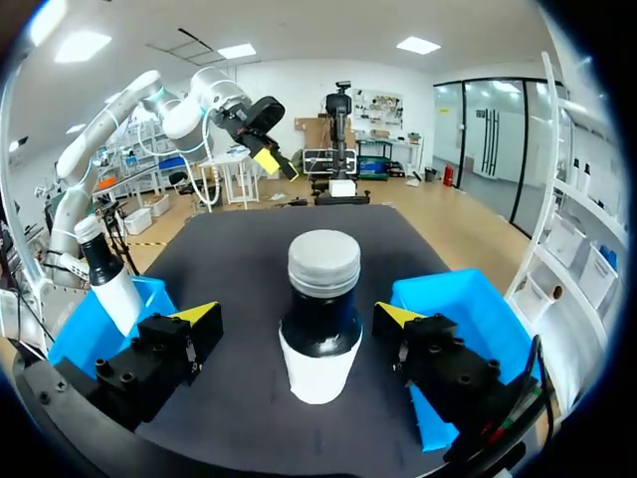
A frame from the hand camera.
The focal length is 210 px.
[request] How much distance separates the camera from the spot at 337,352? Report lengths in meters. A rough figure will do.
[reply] 0.12 m.
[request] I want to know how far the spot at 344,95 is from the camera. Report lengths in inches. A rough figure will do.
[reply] 81 in.
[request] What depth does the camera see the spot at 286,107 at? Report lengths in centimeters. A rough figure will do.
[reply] 364 cm.
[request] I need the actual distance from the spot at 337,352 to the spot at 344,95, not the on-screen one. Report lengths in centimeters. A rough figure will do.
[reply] 262 cm.
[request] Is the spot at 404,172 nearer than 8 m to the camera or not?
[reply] Yes.
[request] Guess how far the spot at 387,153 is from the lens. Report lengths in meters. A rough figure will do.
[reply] 3.96 m.
